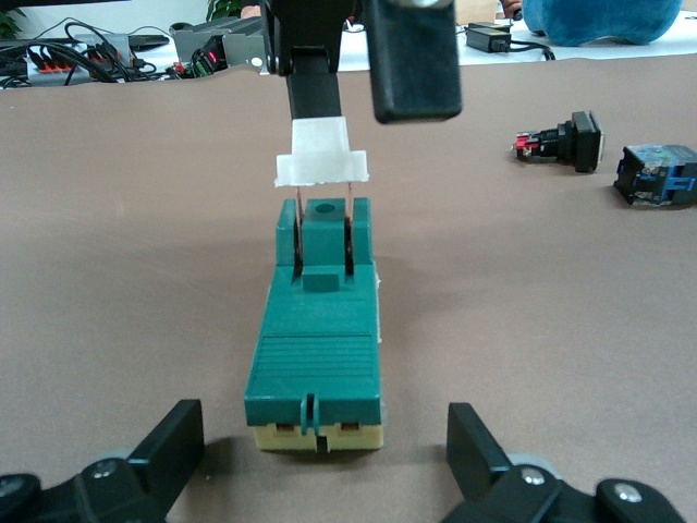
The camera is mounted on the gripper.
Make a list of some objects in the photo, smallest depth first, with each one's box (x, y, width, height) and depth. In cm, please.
1. green plastic relay socket: [245, 198, 138, 253]; 13.4 cm
2. blue black electrical component: [614, 145, 83, 61]; 26.8 cm
3. black power adapter: [466, 23, 45, 30]; 73.2 cm

